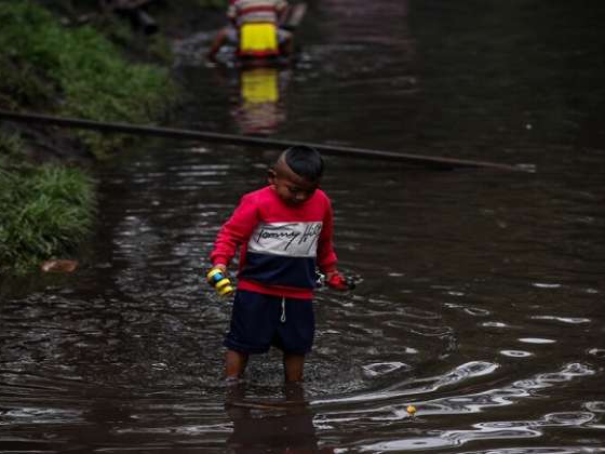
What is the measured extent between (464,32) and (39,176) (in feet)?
78.1

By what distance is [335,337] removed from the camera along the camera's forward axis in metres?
15.0

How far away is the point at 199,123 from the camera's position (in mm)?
29656

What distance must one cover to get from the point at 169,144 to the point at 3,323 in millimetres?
11839

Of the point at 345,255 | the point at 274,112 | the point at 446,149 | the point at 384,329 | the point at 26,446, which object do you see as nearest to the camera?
the point at 26,446

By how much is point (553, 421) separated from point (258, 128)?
16.8 meters

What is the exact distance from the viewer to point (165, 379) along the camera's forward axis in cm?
1364

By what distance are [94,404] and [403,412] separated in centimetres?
163

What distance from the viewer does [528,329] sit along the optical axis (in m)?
14.9

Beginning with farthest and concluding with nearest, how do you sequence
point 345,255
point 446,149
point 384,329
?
point 446,149 → point 345,255 → point 384,329

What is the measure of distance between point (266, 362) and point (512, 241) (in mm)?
4760

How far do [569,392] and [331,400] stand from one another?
1.24 metres

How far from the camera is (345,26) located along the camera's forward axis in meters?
48.6

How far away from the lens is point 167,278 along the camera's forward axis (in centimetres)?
1753

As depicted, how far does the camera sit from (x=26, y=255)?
18414 mm

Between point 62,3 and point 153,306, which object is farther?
point 62,3

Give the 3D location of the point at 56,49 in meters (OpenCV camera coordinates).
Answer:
(-3.04, -2.20, 30.55)

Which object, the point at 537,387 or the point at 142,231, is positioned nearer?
the point at 537,387

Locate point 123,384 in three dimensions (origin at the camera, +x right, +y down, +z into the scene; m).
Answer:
(-0.98, 0.86, 13.49)

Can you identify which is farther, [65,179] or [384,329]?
[65,179]

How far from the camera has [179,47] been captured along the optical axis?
142 ft

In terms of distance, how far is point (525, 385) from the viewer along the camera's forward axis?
1310 centimetres

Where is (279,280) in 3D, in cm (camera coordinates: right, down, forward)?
(-12, 28, 1279)
